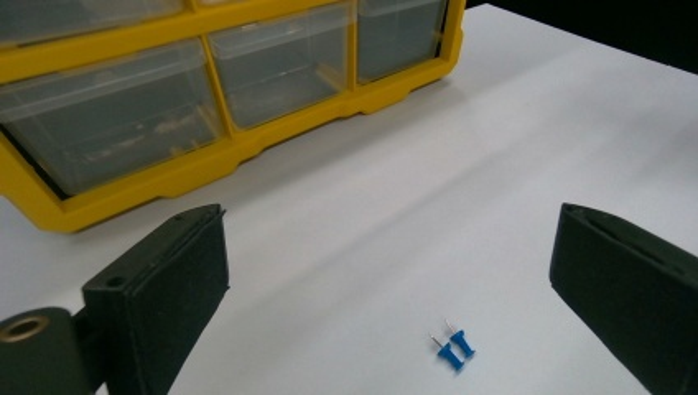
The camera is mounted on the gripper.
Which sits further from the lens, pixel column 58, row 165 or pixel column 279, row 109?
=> pixel column 279, row 109
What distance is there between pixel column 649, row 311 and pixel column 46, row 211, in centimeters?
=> 29.0
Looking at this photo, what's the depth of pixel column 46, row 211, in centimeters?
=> 22.1
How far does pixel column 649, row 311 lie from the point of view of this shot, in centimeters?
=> 6.7
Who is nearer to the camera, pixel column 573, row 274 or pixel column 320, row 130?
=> pixel column 573, row 274
